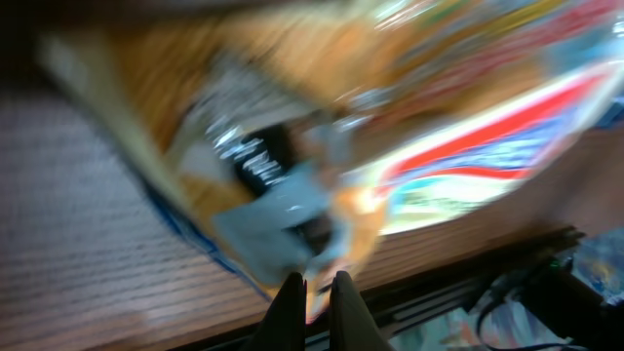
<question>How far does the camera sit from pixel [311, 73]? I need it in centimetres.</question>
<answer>10.9 cm or so.</answer>
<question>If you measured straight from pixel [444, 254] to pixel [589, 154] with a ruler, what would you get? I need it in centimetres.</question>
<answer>They're about 18.6 cm apart.</answer>
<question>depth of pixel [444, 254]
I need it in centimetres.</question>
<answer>That's 28.4 cm.</answer>
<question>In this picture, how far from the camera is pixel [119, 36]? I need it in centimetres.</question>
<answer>The camera is 8.5 cm from pixel [119, 36].</answer>
